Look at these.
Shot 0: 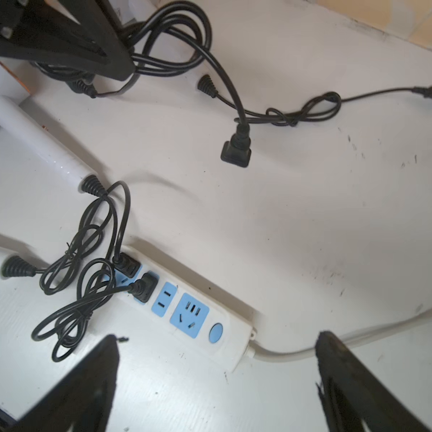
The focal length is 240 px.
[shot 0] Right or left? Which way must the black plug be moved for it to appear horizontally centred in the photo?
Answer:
right
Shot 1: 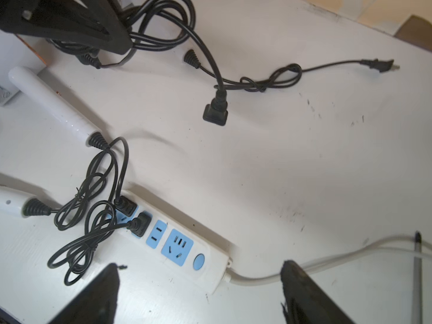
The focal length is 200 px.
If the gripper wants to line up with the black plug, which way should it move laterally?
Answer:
left
